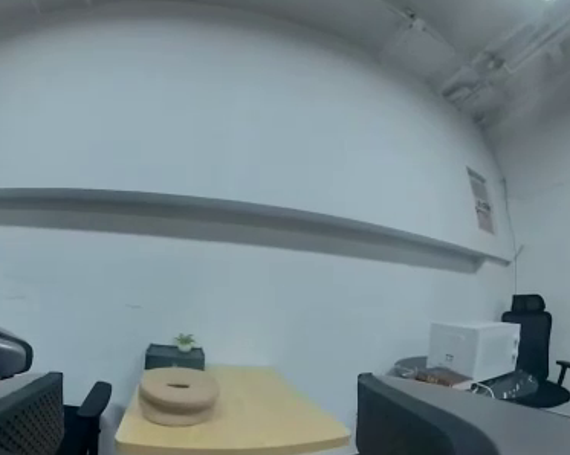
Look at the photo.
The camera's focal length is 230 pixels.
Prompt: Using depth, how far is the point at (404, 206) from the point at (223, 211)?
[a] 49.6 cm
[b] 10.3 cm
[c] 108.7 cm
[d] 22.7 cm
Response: [c]

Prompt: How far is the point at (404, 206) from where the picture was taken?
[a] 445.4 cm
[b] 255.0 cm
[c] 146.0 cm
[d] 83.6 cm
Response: [c]

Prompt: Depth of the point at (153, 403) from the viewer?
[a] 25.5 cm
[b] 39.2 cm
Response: [b]

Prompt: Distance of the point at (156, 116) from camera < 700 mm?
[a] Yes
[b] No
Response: [b]

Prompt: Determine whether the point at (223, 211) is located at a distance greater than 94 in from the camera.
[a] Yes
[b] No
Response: [b]

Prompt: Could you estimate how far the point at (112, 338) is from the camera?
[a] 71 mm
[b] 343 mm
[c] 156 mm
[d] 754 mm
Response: [d]

